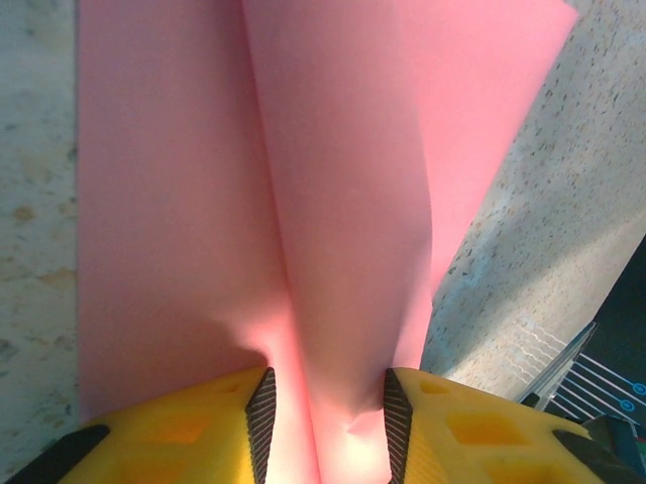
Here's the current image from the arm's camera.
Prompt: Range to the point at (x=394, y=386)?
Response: 80 mm

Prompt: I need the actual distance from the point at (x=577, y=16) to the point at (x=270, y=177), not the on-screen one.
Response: 107 mm

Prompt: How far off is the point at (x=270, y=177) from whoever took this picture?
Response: 67 mm

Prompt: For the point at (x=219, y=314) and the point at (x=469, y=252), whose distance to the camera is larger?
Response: The point at (x=469, y=252)

